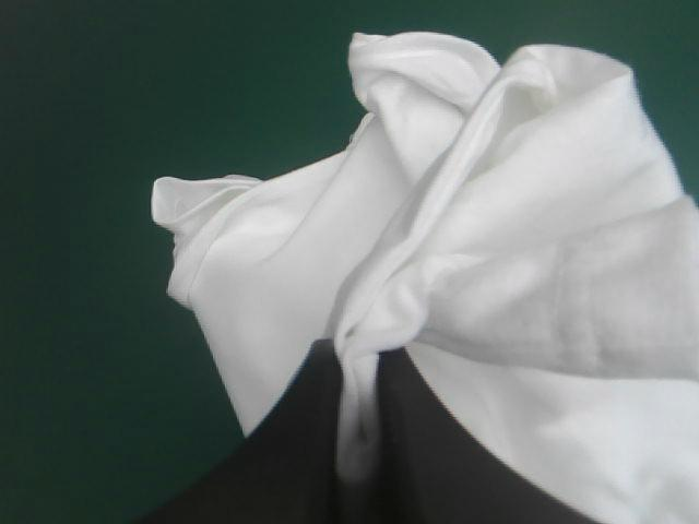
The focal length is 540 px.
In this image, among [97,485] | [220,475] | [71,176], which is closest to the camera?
[220,475]

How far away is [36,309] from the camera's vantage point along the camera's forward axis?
0.30m

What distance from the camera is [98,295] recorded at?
29.0cm

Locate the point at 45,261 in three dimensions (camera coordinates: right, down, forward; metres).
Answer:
(-0.173, 0.014, 0.311)

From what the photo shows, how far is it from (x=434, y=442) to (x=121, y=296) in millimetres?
244

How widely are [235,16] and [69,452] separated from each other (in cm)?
24.8

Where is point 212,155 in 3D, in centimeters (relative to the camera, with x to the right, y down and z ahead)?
(-7.3, -4.3, 28.9)

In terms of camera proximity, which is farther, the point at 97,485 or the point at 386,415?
the point at 97,485

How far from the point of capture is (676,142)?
209 mm

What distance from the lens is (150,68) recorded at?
328mm

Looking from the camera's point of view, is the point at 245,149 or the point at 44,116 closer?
the point at 245,149

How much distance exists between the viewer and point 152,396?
259 mm

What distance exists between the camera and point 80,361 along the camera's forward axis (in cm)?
28.0

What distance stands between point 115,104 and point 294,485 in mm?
314

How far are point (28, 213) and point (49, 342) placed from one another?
0.281ft

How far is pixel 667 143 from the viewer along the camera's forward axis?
21.0 centimetres

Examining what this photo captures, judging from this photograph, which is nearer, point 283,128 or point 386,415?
point 386,415

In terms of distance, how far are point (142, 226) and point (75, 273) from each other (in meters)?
0.05

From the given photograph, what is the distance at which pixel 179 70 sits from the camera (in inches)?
12.51

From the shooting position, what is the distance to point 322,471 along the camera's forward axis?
0.07 metres

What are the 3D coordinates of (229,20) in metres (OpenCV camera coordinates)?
(-0.068, -0.125, 0.314)

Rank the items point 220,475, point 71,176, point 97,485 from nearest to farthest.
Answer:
point 220,475
point 97,485
point 71,176

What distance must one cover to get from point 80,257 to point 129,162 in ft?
0.20
